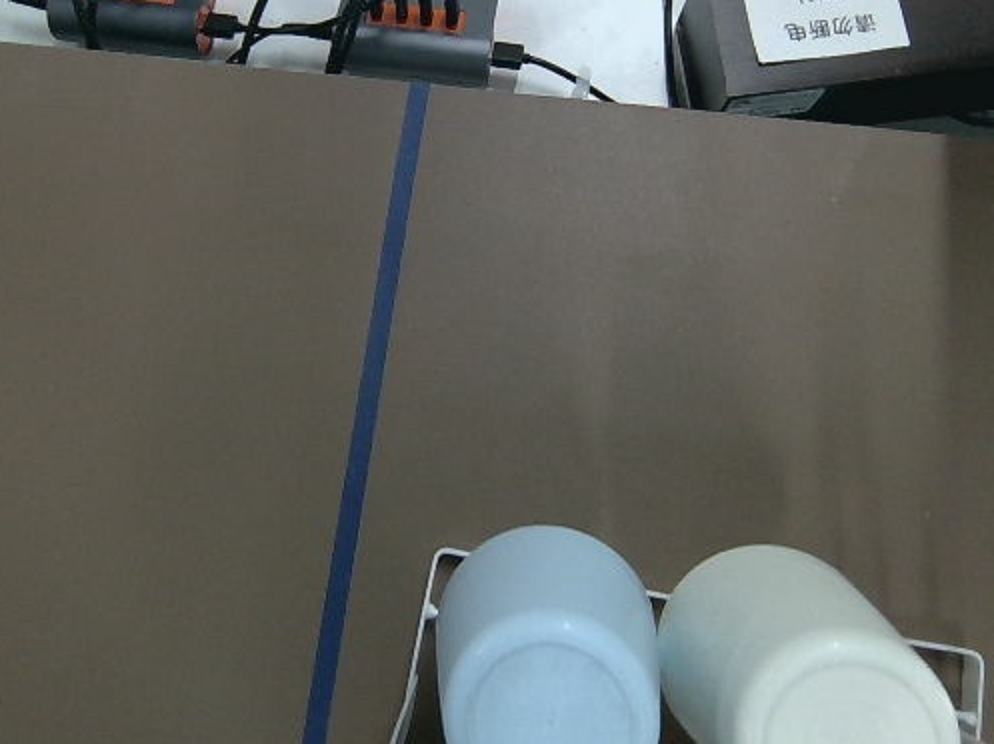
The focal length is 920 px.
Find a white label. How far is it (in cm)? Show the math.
Position in the image: (841, 11)
Opposite edges: (750, 23), (899, 3)
Size in pixels = sqrt((899 - 750)^2 + (23 - 3)^2) = 150 px
Physical size: about 8.0 cm
Depth = focal length * physical size / size in pixels = 920 * 8.0 / 150 = 49.1 cm
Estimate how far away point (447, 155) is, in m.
0.45
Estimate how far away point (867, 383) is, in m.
0.41
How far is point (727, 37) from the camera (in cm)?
49.0
